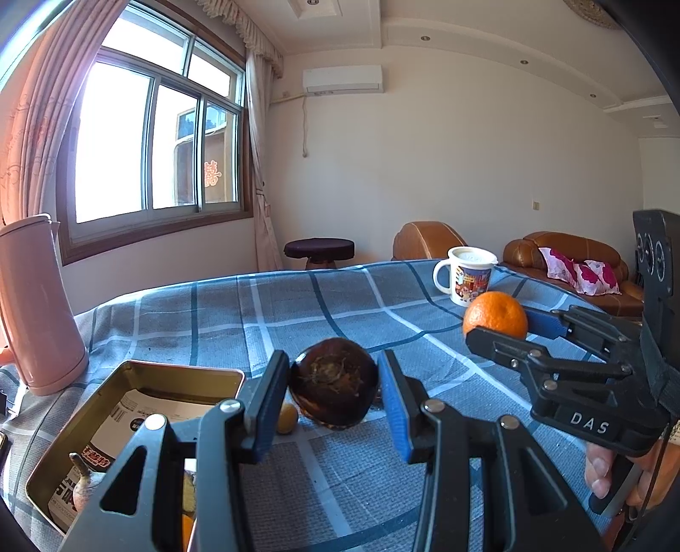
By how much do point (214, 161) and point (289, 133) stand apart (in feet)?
2.890

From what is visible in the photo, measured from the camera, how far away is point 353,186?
94.27 inches

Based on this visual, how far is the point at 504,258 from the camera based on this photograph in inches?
89.16

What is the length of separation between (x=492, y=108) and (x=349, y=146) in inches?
65.76

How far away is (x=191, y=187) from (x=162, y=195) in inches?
12.53

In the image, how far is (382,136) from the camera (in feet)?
7.158

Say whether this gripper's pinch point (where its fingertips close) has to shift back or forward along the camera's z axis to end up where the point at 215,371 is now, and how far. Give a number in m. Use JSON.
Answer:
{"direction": "forward", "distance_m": 0.077}

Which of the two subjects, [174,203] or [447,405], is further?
[174,203]

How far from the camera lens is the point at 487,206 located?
2.223 meters

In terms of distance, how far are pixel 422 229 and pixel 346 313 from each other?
1242 mm

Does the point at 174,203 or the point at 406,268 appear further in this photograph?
the point at 174,203

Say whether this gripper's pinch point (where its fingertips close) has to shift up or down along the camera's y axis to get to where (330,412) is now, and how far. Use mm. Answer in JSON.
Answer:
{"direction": "down", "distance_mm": 19}

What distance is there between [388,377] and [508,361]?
0.077 meters

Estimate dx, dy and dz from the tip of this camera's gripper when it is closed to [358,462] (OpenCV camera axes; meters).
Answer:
(0.020, 0.098, 0.038)

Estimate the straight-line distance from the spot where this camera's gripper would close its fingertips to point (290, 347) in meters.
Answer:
0.206

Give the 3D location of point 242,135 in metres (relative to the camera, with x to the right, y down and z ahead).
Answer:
(-0.829, -1.426, 1.973)

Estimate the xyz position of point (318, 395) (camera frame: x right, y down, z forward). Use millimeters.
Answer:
(-6, 45, 107)

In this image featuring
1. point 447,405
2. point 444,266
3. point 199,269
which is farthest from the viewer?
point 199,269

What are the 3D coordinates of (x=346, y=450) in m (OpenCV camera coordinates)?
(0.011, 0.129, 0.181)

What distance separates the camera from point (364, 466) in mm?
165

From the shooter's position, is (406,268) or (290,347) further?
(406,268)

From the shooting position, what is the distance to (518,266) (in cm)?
201.4

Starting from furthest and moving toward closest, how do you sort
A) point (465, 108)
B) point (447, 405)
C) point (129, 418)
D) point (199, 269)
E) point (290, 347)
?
point (465, 108) > point (199, 269) > point (290, 347) > point (129, 418) > point (447, 405)

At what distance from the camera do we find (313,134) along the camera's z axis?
7.460 feet

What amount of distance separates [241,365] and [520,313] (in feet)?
0.960

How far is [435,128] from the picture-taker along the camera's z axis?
205.8cm

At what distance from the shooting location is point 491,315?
141 mm
